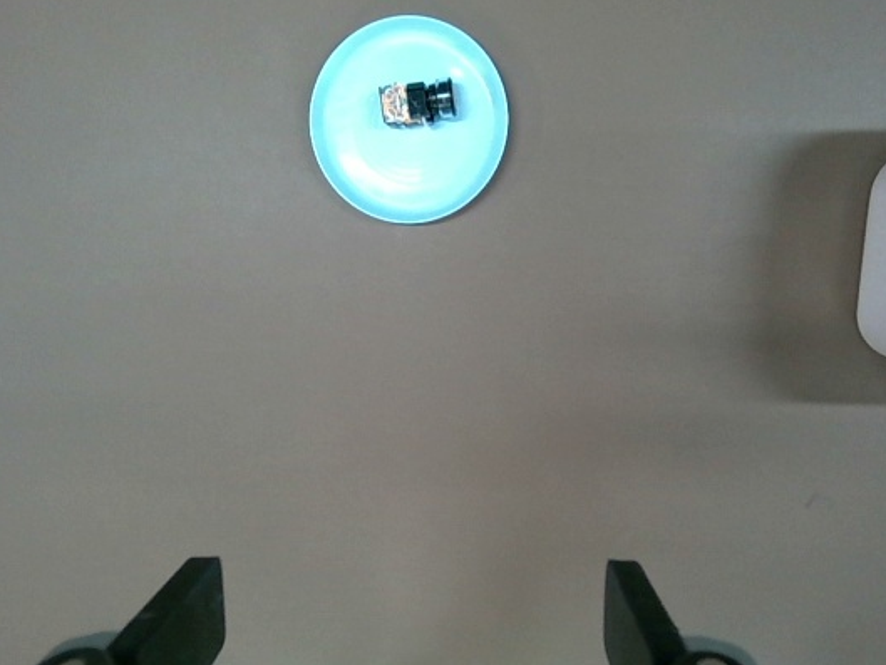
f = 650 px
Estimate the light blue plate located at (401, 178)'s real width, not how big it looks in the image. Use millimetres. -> Roughly 187 mm.
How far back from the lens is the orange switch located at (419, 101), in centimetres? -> That's 59.0 cm.
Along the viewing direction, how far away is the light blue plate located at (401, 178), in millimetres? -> The camera is 621 mm from the light blue plate located at (401, 178).
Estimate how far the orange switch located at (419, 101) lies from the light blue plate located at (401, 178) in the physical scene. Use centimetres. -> That's roughly 7.2 cm.
